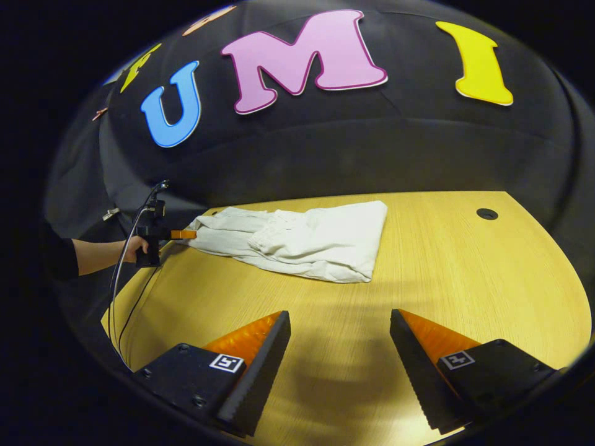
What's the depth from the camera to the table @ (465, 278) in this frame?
About 201 millimeters.
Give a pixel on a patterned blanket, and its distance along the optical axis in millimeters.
Can't see any patterned blanket.
